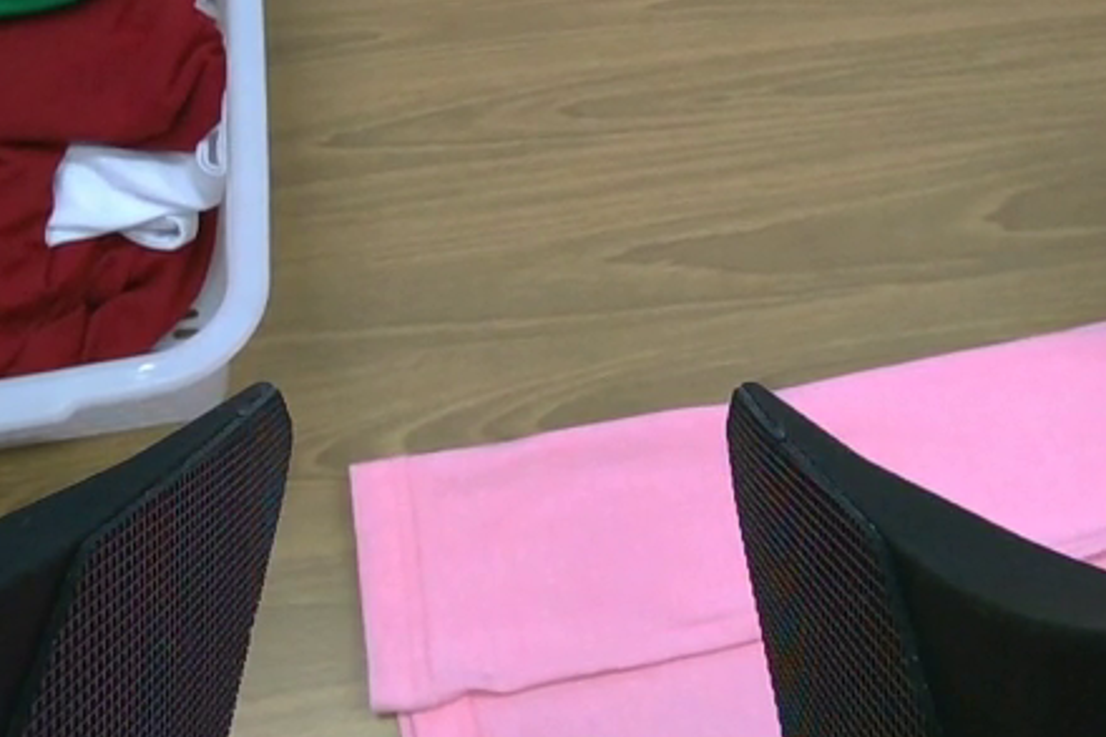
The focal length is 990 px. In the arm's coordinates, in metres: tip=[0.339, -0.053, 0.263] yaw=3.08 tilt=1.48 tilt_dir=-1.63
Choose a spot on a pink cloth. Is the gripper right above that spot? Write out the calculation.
Pink cloth: pixel (564, 635)
Where the gripper would land: (506, 724)
Gap right in the picture ≈ 0.020 m
Gap up in the picture ≈ 0.031 m
Picture right, in the arm's axes = (cos(yaw), sin(yaw)) = (cos(3.08), sin(3.08)) = (-0.998, 0.062)
Picture up, in the arm's axes = (-sin(yaw), cos(yaw)) = (-0.062, -0.998)
Move = gap right · picture right + gap up · picture up = 0.020 · (-0.998, 0.062) + 0.031 · (-0.062, -0.998) = (-0.022, -0.030) m
New position = tip + move = (0.339, -0.053) + (-0.022, -0.030) = (0.317, -0.083) m
Distance to move = √((-0.022)² + (-0.030)²) = 0.037 m
Lined up (within 0.02 m)? 0.037 ≥ 0.02, so no
